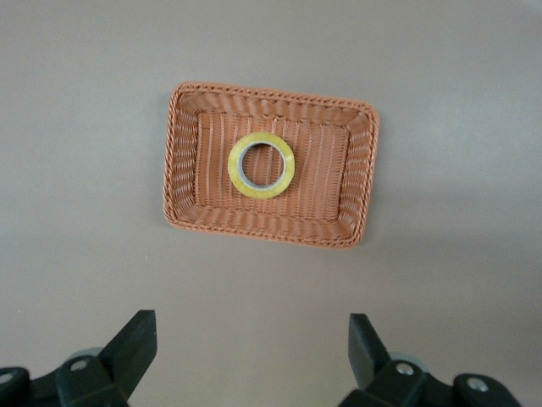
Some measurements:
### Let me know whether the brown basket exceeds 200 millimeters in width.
yes

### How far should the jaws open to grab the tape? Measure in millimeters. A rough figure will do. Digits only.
111

